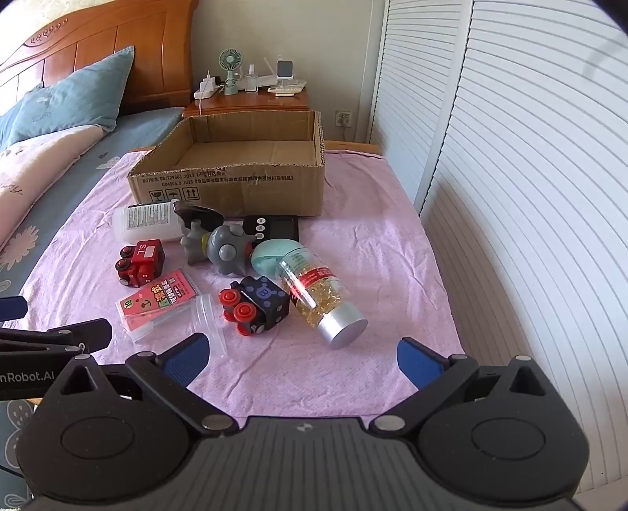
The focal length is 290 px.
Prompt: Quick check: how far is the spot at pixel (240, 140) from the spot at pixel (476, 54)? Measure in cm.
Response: 52.3 cm

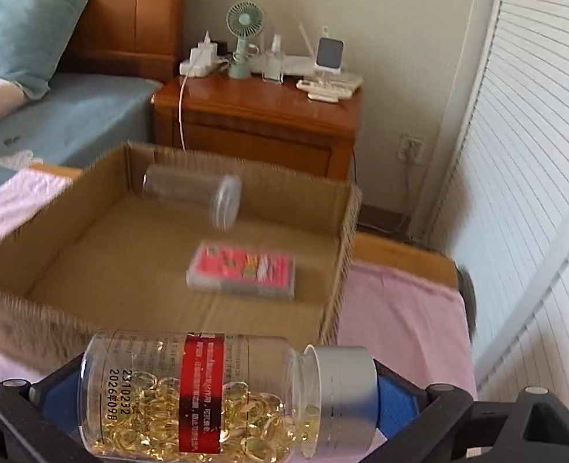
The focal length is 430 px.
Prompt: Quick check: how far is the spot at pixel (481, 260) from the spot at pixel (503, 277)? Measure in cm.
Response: 13.4 cm

